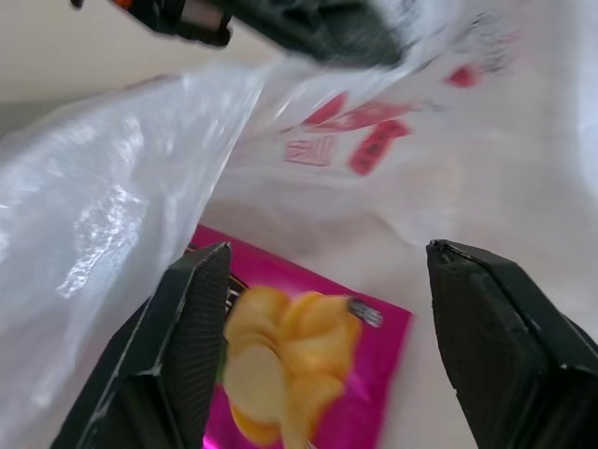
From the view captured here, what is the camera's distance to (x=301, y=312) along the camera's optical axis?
198 mm

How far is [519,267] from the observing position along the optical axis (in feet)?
0.240

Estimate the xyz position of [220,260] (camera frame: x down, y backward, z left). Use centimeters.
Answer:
(0.9, -9.2, 1.8)

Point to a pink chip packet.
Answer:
(308, 374)

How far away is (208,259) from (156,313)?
0.067 feet

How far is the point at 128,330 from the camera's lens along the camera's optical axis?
6.3cm

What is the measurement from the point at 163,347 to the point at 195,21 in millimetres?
108

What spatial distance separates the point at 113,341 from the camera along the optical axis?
6.2 cm

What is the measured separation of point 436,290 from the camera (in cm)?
9.6

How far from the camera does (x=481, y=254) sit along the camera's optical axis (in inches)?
3.14

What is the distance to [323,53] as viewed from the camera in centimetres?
10.0

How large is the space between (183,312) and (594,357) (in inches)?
2.73

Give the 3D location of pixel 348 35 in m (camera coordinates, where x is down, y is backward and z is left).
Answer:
(-0.051, -0.099, -0.015)

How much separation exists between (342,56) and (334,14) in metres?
0.011

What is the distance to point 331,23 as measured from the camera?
98 mm
